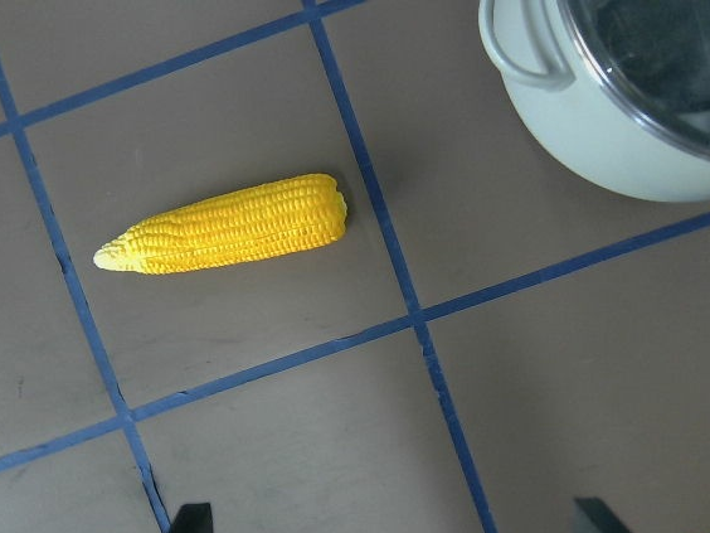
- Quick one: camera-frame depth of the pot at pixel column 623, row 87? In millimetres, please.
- 294 millimetres or so.
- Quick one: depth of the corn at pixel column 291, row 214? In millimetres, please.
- 394 millimetres or so.
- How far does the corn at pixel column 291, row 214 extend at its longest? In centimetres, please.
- Maybe 18.5 centimetres.
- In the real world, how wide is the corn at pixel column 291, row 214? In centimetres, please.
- 4.6 centimetres
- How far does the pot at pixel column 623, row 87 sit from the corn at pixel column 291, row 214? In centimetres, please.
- Looks like 20.9 centimetres.
